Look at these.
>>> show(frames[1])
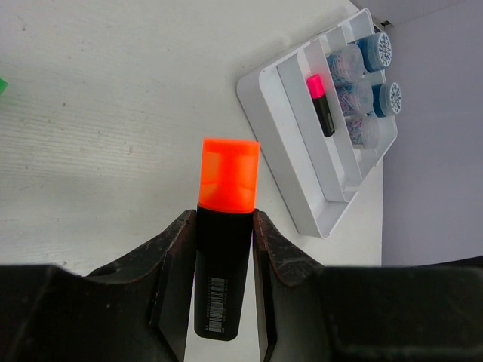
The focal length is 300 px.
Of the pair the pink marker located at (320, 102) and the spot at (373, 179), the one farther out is the spot at (373, 179).
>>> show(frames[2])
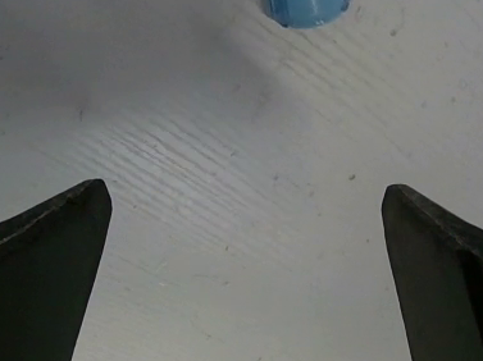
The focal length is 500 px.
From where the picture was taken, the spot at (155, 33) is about 169 millimeters away.
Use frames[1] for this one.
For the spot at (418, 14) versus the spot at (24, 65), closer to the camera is the spot at (24, 65).
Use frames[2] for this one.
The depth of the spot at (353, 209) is 222 millimeters.
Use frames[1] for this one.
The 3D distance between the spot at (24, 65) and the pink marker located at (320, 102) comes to 401 millimeters.
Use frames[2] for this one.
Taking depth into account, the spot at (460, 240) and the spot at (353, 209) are 126 millimeters apart.
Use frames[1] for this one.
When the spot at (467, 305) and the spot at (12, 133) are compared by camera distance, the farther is the spot at (12, 133).
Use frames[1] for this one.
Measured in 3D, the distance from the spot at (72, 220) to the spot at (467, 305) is 284 millimeters.
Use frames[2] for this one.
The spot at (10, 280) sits 98 millimeters from the camera.
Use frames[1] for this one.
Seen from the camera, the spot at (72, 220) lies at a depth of 259 millimeters.
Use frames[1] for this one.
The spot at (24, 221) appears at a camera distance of 236 millimeters.
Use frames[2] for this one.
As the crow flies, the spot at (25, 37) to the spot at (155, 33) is 42 millimeters.
